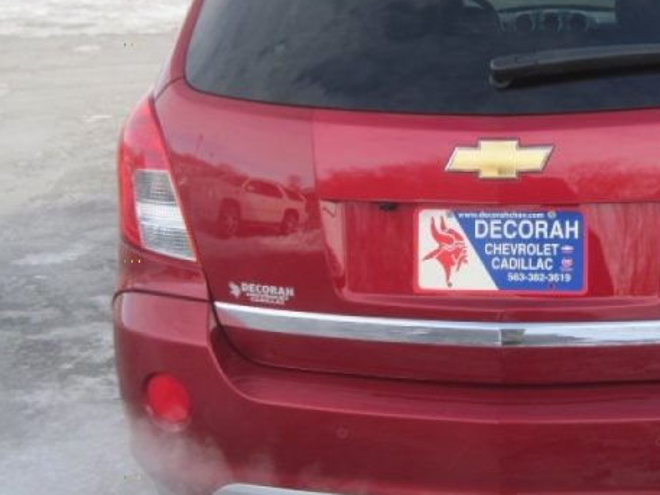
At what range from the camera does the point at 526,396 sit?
96.0 inches

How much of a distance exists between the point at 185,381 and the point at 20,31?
46.6 feet

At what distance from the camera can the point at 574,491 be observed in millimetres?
2419

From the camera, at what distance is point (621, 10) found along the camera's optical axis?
2489mm

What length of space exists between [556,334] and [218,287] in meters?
0.76

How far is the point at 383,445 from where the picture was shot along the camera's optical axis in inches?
97.3

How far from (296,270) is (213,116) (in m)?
0.40

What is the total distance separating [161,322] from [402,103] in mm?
751

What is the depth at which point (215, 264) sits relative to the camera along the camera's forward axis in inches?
103

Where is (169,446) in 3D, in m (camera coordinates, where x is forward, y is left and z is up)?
(2.72, 0.36, -0.45)

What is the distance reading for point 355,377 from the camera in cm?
255

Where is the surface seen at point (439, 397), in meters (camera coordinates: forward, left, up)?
(2.47, -0.23, -0.32)

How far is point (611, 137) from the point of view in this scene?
230 cm

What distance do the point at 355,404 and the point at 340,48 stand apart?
2.56ft

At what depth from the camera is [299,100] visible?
2.54 metres

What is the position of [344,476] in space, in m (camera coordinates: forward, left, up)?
(2.52, -0.03, -0.49)

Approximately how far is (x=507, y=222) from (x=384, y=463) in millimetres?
578

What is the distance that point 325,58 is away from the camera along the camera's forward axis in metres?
2.57
